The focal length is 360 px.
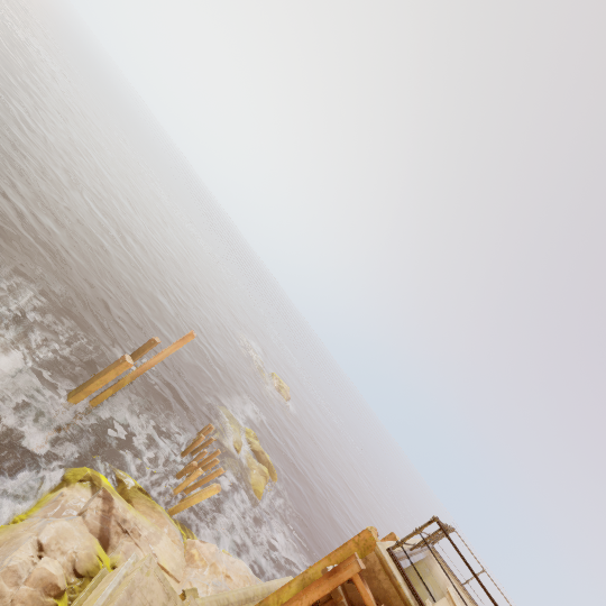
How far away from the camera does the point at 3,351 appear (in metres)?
12.6

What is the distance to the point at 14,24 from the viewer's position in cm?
5908

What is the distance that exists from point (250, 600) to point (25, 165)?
31.4m

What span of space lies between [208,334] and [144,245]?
42.2 feet

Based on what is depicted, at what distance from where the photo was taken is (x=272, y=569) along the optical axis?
19.8 meters

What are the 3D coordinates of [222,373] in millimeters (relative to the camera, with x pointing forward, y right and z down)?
(35509, -8182, 7144)

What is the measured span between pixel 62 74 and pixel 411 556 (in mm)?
92963

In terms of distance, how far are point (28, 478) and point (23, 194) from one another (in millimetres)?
19991

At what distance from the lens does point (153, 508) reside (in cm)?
1271

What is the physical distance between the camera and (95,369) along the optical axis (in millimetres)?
17507

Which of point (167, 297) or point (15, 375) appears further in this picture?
point (167, 297)

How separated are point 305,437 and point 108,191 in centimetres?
4074

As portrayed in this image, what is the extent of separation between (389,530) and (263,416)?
39310 mm

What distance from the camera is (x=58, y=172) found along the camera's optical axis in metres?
31.6

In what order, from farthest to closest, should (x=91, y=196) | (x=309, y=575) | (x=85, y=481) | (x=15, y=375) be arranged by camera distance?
(x=91, y=196) > (x=15, y=375) > (x=85, y=481) > (x=309, y=575)

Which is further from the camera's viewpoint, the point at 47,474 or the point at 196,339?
the point at 196,339

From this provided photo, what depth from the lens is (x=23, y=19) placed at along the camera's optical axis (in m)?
70.6

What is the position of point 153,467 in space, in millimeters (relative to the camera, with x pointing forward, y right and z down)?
(16468, -7199, 7890)

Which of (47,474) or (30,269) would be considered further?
(30,269)

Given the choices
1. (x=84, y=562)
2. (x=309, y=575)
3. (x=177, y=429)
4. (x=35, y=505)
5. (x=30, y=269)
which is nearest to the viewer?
(x=309, y=575)

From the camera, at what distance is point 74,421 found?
45.9 ft

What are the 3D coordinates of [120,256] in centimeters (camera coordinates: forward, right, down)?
(3149, -1641, -410)

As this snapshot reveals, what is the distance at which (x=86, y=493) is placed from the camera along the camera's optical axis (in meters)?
10.3
